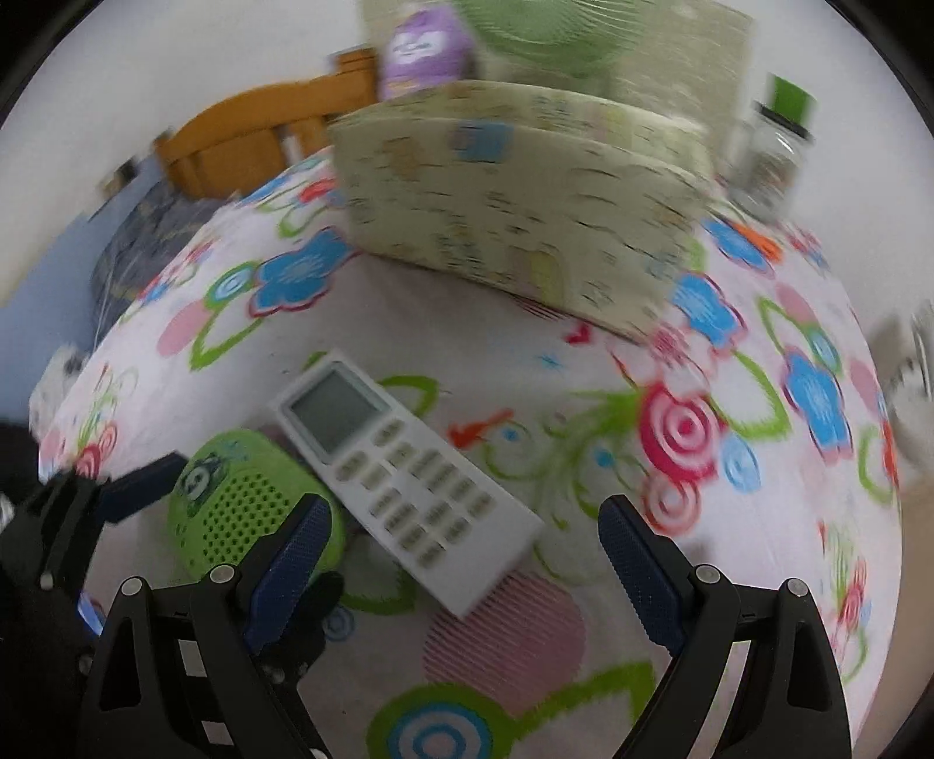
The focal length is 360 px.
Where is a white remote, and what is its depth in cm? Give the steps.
Location: (403, 479)
Endpoints: (357, 521), (440, 436)
Apparent span = sqrt((440 - 357)^2 + (521 - 436)^2) = 119 px
Physical span ≈ 4.3 cm
Distance = focal length * physical span / apparent span = 360 * 4.3 / 119 = 13.0 cm
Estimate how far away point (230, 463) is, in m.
0.13
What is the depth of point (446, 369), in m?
0.17
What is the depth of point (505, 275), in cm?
18.3
